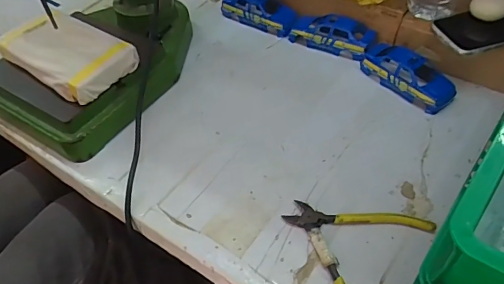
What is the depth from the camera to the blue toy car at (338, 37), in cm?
60.4
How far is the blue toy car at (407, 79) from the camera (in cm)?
54.5
